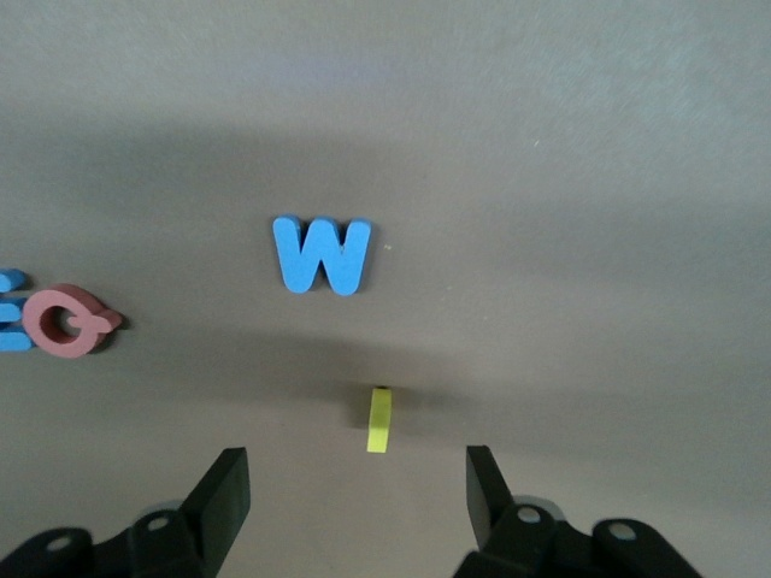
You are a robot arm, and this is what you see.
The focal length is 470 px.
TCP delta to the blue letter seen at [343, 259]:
0.01 m to the left, 0.07 m up, 0.03 m forward
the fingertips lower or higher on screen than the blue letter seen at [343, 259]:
lower
